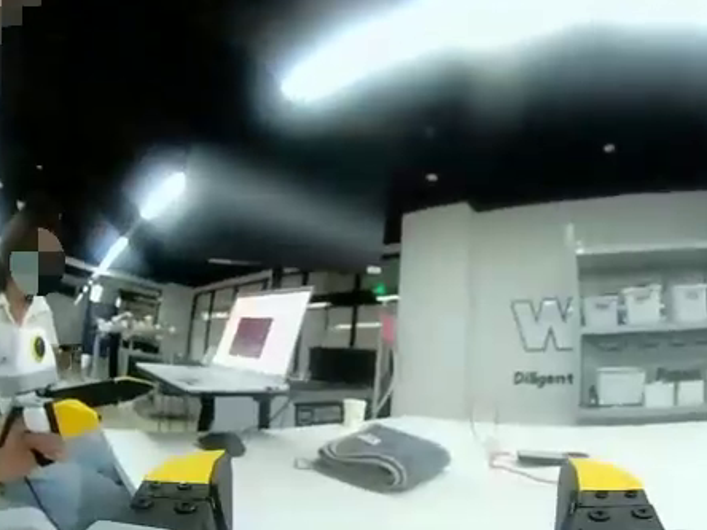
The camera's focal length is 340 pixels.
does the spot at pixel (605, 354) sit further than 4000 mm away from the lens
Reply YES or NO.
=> NO
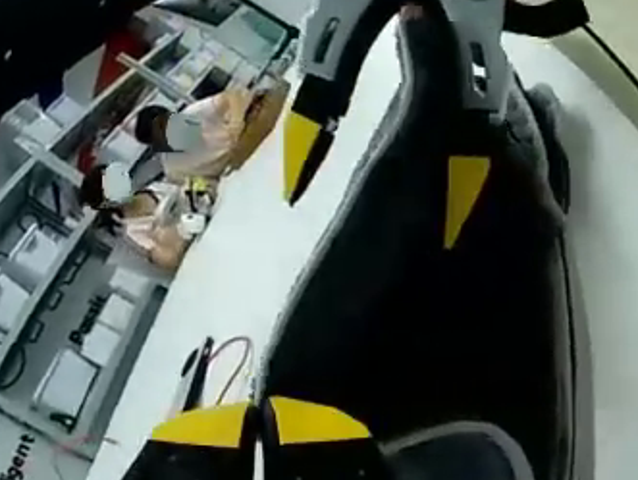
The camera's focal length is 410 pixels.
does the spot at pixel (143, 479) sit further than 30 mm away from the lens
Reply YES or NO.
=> YES
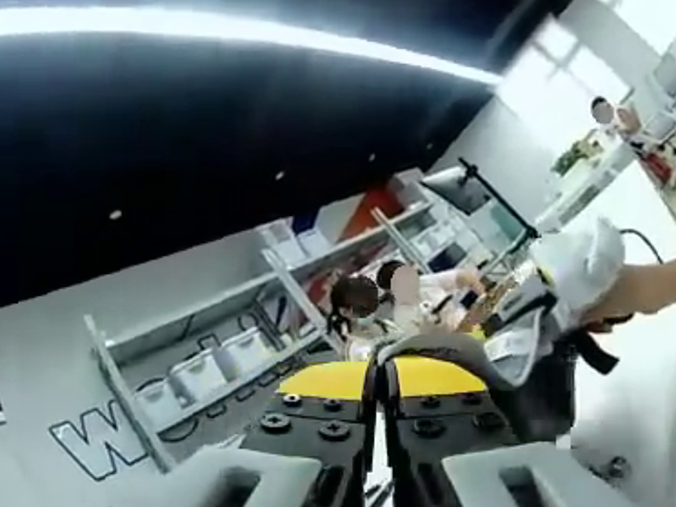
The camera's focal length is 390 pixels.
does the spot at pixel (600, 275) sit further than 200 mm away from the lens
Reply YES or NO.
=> YES
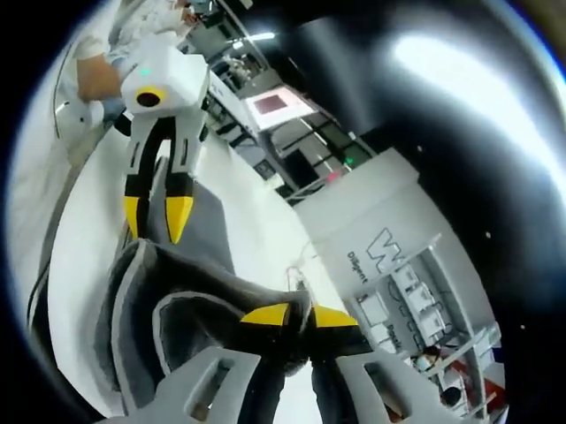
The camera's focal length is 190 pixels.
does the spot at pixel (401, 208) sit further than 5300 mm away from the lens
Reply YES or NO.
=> NO
